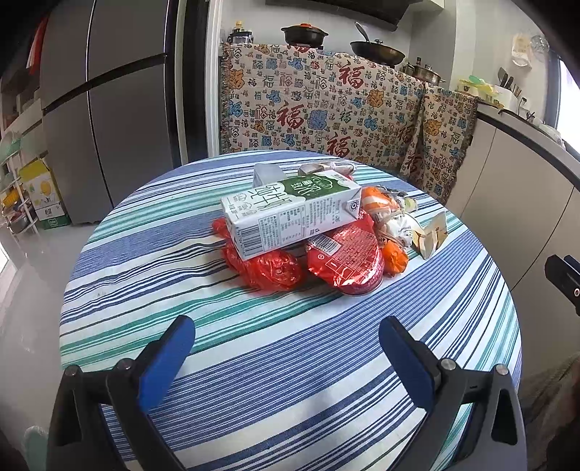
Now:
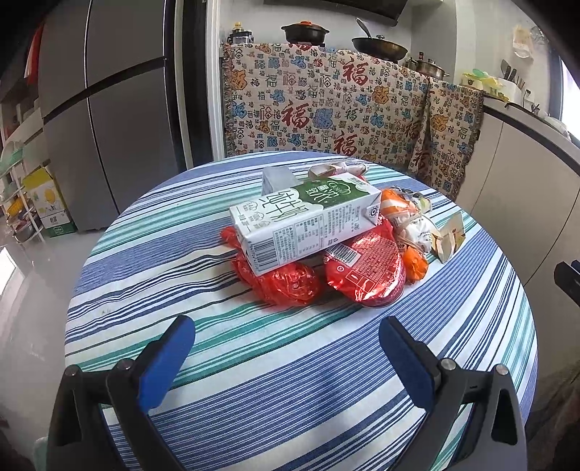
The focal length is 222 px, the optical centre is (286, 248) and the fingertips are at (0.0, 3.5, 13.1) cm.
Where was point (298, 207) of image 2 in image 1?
[283, 199]
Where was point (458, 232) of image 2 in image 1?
[441, 230]
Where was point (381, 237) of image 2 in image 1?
[361, 230]
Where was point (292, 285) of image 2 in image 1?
[275, 270]
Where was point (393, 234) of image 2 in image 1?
[374, 228]
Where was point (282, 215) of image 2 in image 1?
[268, 205]
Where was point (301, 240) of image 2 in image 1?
[284, 228]
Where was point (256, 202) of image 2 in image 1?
[245, 193]
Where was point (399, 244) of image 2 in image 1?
[380, 238]
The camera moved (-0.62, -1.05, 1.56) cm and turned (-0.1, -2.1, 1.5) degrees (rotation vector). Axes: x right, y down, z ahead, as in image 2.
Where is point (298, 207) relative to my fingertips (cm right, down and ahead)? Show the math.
In image 1: (283, 199)
Lens distortion: small
With the camera's turn undone = (283, 199) rotated by (0.1, 2.1, -1.5) degrees = (290, 199)
Shift in x = 290 - 298 = -8 px, too small to triangulate
Depth by eye ≈ 16.5 cm
Right of the camera = (x - centre x) × depth / focal length = (298 - 286) × 16.5 / 222 = 0.9 cm
Down from the camera = (y - centre y) × depth / focal length = (207 - 248) × 16.5 / 222 = -3.0 cm
Offset = (right, down, depth) - fingertips = (0.9, -3.0, 16.5) - (0.0, 3.5, 13.1) = (0.9, -6.5, 3.4) cm
If I closed now, would that point be between the fingertips? no
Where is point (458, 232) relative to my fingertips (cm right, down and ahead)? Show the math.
In image 1: (441, 230)
Lens distortion: too large to triangulate
Depth by eye ≈ 23.4 cm
Right of the camera ≈ 23.4 cm
Down from the camera ≈ -2.3 cm
Offset = (right, down, depth) - fingertips = (23.4, -2.3, 23.4) - (0.0, 3.5, 13.1) = (23.4, -5.8, 10.3) cm
If I closed now, would that point be between the fingertips? no
